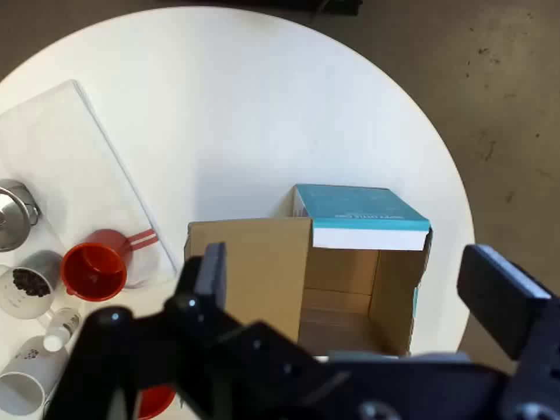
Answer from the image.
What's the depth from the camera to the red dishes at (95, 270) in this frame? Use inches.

27

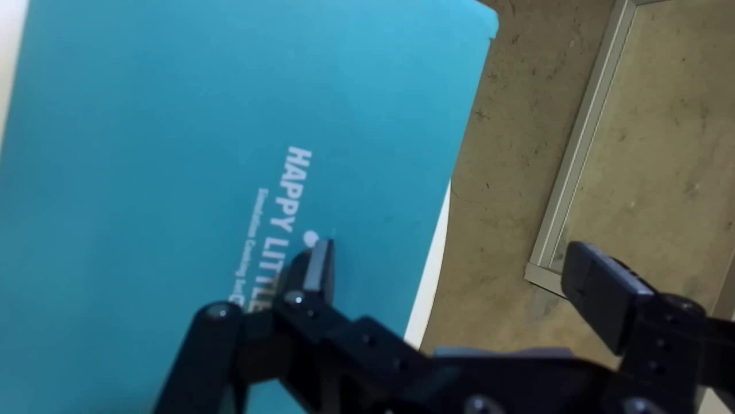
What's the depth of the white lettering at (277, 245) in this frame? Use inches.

6

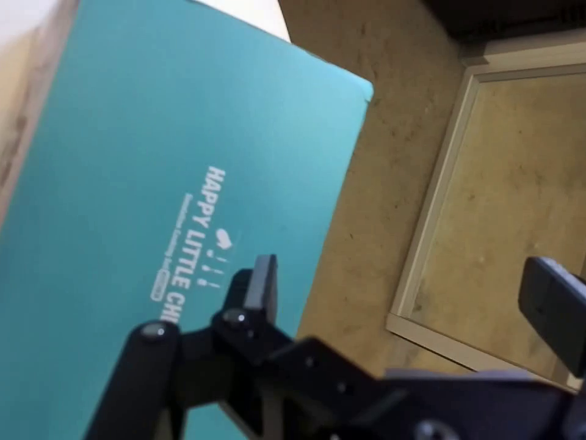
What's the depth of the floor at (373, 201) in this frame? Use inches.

65

